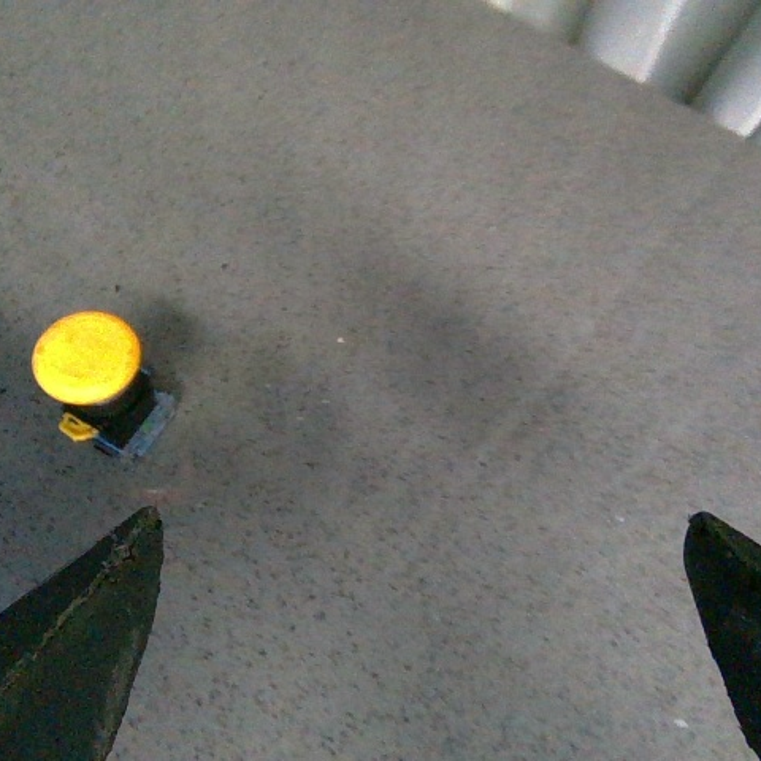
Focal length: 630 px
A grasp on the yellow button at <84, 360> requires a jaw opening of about 1.4 inches.
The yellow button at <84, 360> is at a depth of 8.4 inches.
